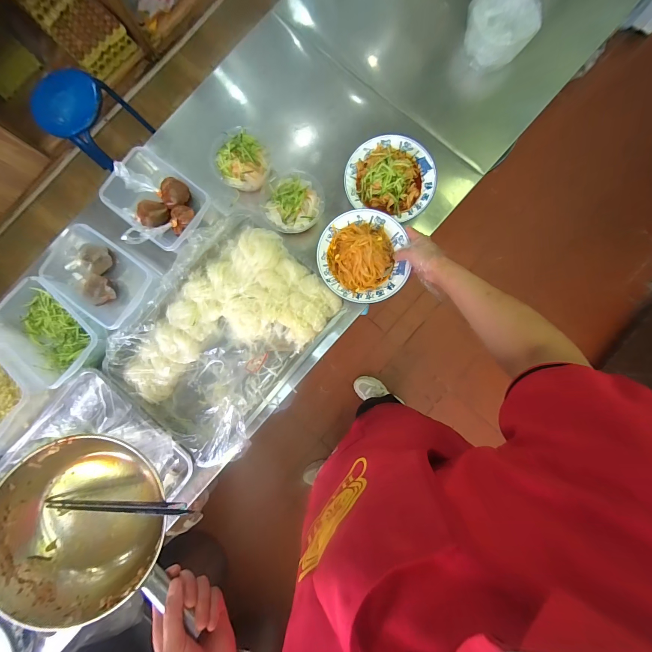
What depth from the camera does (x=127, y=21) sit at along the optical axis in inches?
56.72

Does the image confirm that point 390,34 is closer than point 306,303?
No

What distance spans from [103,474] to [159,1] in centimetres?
206.7

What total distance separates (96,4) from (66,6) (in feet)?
0.500

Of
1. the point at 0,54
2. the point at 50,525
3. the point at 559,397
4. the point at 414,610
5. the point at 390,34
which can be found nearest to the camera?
the point at 414,610

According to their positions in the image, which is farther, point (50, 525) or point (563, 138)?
point (563, 138)

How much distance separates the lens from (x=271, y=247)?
644 mm

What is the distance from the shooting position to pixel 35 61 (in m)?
1.447

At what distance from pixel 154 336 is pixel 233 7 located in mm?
2122

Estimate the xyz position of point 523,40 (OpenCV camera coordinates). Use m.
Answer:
(0.435, -0.629, 0.663)

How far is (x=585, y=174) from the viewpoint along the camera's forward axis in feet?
4.808

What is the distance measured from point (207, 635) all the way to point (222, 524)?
1218 mm

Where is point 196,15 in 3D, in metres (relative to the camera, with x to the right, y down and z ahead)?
(-0.690, -1.655, 1.600)

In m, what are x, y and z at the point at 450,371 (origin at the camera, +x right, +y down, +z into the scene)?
(0.562, 0.205, 1.362)

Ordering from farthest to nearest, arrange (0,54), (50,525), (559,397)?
(0,54) > (50,525) > (559,397)

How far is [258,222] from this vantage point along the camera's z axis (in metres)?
0.665

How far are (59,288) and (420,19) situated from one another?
1.447 meters

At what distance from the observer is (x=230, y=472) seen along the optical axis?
1.430 m

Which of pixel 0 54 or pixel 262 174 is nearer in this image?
pixel 262 174

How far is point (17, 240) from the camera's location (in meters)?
1.570

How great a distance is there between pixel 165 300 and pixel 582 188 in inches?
76.81

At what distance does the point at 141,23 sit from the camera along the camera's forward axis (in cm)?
143.5

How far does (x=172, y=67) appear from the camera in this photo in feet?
5.411
